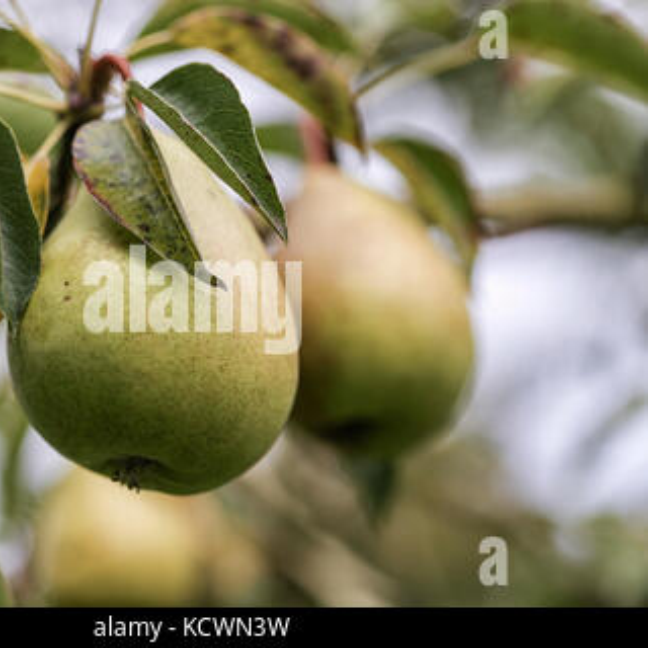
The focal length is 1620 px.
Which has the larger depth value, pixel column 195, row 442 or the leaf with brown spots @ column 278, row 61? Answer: The farther one is the leaf with brown spots @ column 278, row 61.
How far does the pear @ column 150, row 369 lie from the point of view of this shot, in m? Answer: The camera is 0.368 m from the pear @ column 150, row 369.
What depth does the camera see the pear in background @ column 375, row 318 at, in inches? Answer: 18.7 in, roughly.
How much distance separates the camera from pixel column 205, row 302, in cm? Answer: The depth is 37.5 cm.
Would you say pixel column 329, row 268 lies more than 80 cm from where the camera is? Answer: Nope.
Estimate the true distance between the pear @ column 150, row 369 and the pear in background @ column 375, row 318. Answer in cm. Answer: Approximately 12.4 cm.
